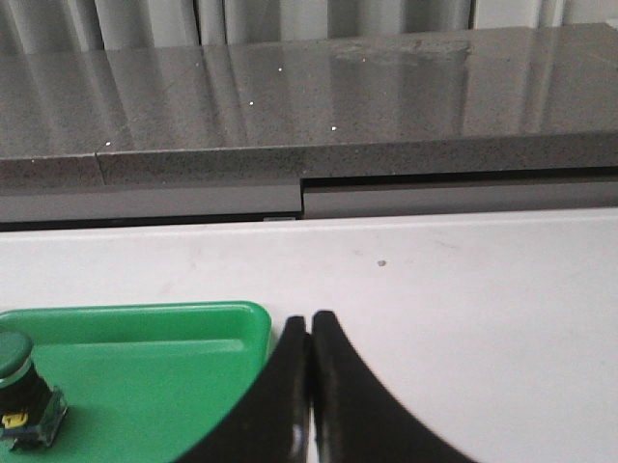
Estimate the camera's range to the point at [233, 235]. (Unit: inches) I'd estimate 21.8 inches.
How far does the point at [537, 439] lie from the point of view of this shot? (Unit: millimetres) Roughly 315 millimetres from the viewpoint.
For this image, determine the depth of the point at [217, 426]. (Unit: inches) The point at [217, 426] sits about 2.7 inches away.
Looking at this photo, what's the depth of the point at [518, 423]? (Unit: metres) 0.325 metres from the camera.
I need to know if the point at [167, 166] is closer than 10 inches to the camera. no
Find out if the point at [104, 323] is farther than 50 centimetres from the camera no
